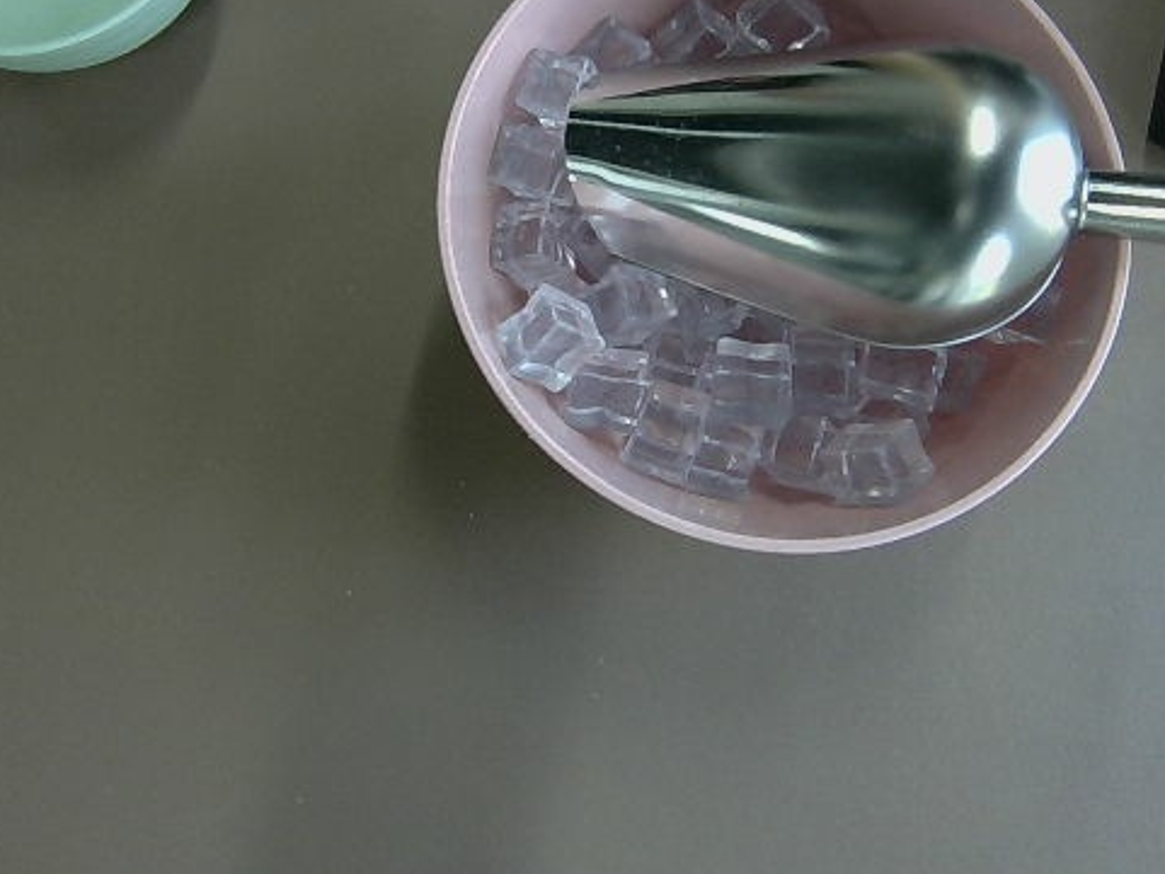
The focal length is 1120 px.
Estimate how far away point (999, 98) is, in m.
0.30
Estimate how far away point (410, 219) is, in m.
0.42
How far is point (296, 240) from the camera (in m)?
0.41
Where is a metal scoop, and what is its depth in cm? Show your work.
Position in the image: (892, 197)
Endpoints: (955, 48), (969, 336)
Span in the image = sqrt((969 - 955)^2 + (336 - 48)^2) = 288 px
Physical span ≈ 8.1 cm
Distance = focal length * physical span / span in the image = 1120 * 8.1 / 288 = 31.5 cm
